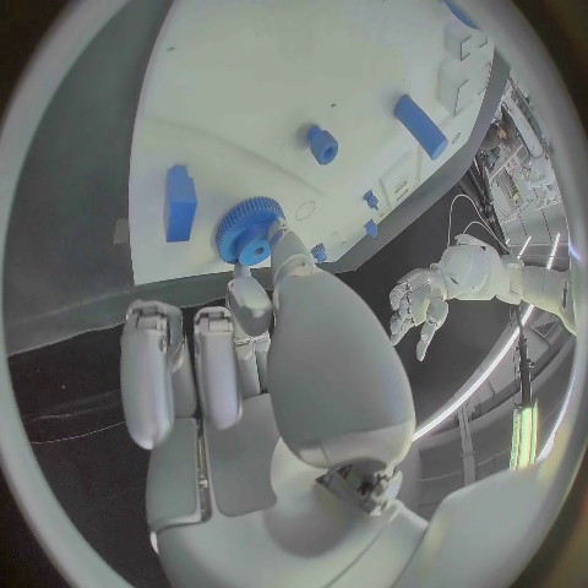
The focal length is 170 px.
Between point (373, 178) and point (326, 131), the more distant from the lens is point (373, 178).
Ranking point (352, 141) and point (386, 202) by depth, the farther comes out as point (386, 202).
The camera depth at point (227, 143) is 7 cm.
The depth of point (337, 244) minus the depth of point (381, 192) comes out to 10 cm.
